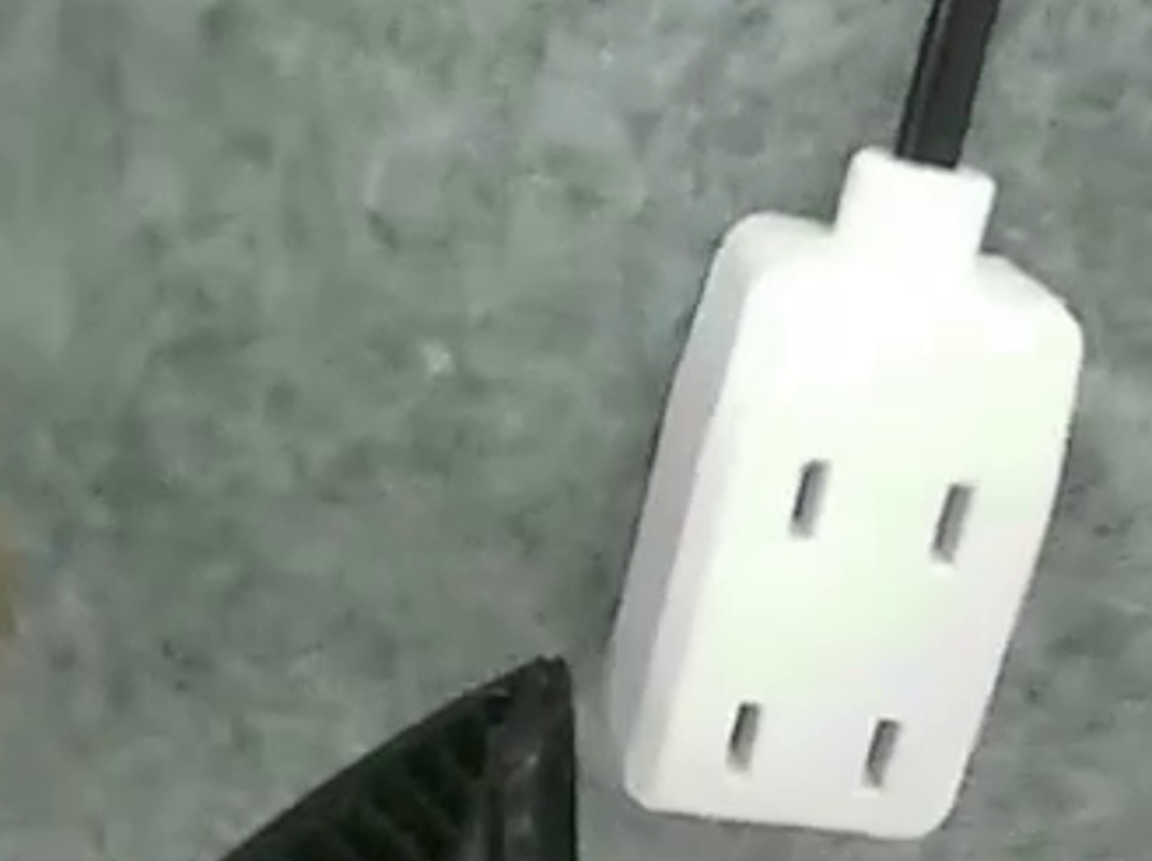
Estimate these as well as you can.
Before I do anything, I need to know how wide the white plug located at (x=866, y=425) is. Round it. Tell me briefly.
3 centimetres wide.

